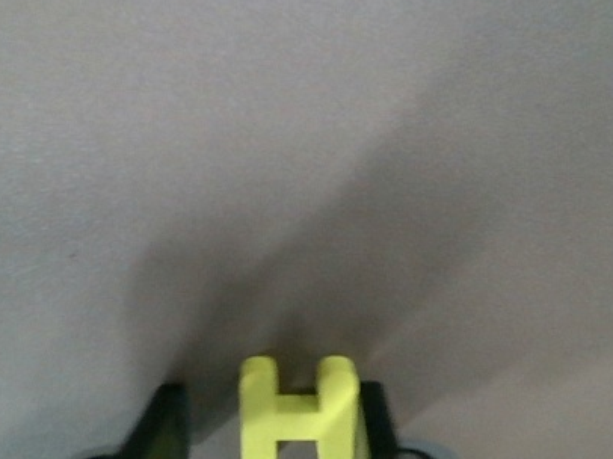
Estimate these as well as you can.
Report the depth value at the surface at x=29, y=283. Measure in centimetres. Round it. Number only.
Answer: 15
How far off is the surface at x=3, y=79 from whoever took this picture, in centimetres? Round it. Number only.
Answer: 13
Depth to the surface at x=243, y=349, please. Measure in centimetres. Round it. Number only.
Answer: 15
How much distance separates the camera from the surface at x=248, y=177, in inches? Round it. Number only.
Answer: 5
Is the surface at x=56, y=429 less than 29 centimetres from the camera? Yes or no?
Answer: Yes.
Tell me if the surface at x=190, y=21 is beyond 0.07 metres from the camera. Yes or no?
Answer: Yes.
